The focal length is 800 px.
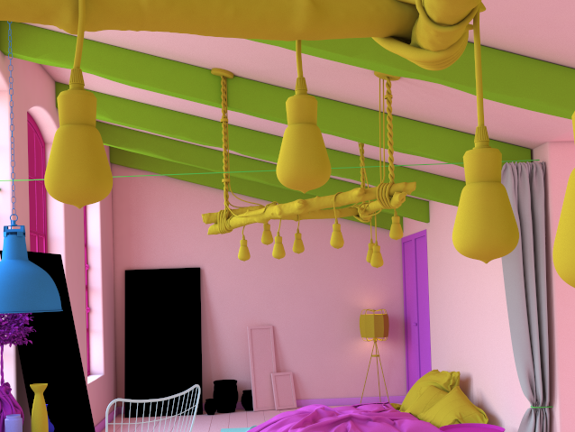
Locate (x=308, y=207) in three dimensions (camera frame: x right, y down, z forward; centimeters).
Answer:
(16, -6, 592)

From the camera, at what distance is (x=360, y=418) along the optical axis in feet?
26.4

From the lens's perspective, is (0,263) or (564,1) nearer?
(564,1)

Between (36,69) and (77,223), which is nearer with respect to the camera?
(36,69)

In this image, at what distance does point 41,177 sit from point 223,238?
4026mm

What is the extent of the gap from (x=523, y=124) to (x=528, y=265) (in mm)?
1166

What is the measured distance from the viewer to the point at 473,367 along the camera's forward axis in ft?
28.7

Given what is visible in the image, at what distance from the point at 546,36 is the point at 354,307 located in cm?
823

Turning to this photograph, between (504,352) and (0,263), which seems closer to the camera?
(0,263)

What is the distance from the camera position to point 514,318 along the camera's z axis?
6583mm

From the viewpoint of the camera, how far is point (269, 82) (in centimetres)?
682

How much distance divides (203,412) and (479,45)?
11.2 m

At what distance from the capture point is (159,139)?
10610mm

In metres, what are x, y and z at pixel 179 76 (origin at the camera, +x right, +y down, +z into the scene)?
(-0.91, -1.17, 6.82)

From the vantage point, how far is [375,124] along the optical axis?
6874mm

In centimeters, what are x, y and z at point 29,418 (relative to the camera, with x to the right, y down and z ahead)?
(-233, 183, 711)

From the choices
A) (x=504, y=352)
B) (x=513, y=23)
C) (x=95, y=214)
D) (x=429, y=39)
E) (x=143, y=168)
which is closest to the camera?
(x=429, y=39)

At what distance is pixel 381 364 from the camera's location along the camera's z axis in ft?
40.5

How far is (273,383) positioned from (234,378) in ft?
2.08

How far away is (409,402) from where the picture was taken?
9.17 m

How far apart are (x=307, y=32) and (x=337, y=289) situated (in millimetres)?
11113

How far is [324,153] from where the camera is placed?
147 centimetres

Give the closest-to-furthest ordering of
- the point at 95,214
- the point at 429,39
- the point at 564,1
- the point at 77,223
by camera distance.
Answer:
the point at 429,39, the point at 564,1, the point at 77,223, the point at 95,214
